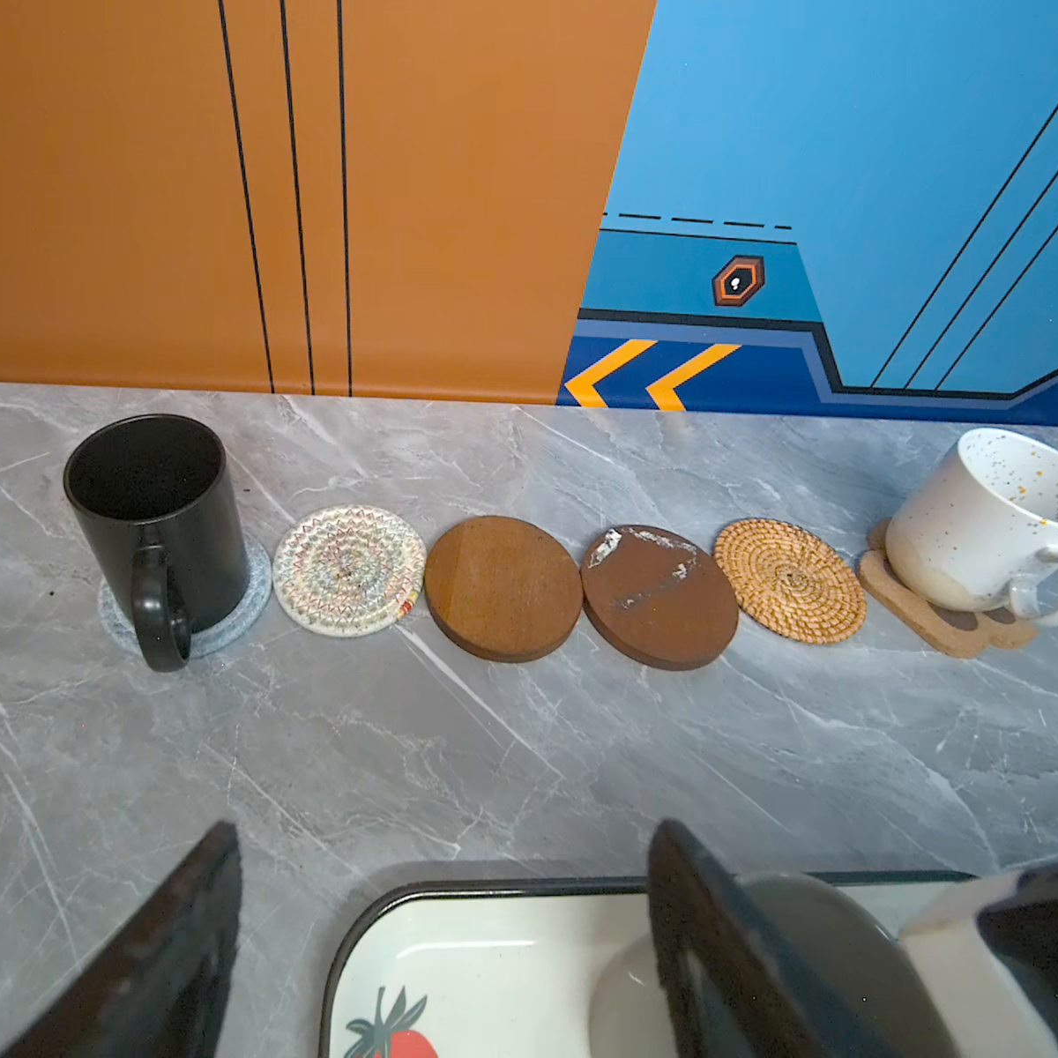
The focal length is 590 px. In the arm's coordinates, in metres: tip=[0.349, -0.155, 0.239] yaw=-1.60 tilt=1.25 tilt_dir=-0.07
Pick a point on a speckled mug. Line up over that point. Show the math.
Speckled mug: pixel (995, 523)
Where the gripper would land: (378, 1041)
Gap right in the picture ≈ 0.368 m
Gap up in the picture ≈ 0.227 m
Picture right, in the arm's axes = (cos(yaw), sin(yaw)) = (cos(-1.60), sin(-1.60)) = (-0.029, -1.000)
Picture up, in the arm's axes = (-sin(yaw), cos(yaw)) = (1.000, -0.029)
Move = gap right × picture right + gap up × picture up = 0.368 × (-0.029, -1.000) + 0.227 × (1.000, -0.029) = (0.216, -0.375) m
New position = tip + move = (0.349, -0.155) + (0.216, -0.375) = (0.565, -0.530) m
Distance to move = √(0.216² + (-0.375)²) = 0.433 m
Already lined up (within 0.02 m)? 0.433 ≥ 0.02, so no
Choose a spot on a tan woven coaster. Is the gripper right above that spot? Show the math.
Tan woven coaster: pixel (791, 580)
Where the gripper would land: (378, 1041)
Gap right in the picture ≈ 0.284 m
Gap up in the picture ≈ 0.243 m
Picture right, in the arm's axes = (cos(yaw), sin(yaw)) = (cos(-1.60), sin(-1.60)) = (-0.029, -1.000)
Picture up, in the arm's axes = (-sin(yaw), cos(yaw)) = (1.000, -0.029)
Move = gap right × picture right + gap up × picture up = 0.284 × (-0.029, -1.000) + 0.243 × (1.000, -0.029) = (0.235, -0.291) m
New position = tip + move = (0.349, -0.155) + (0.235, -0.291) = (0.584, -0.446) m
Distance to move = √(0.235² + (-0.291)²) = 0.374 m
Lined up (within 0.02 m)? 0.374 ≥ 0.02, so no
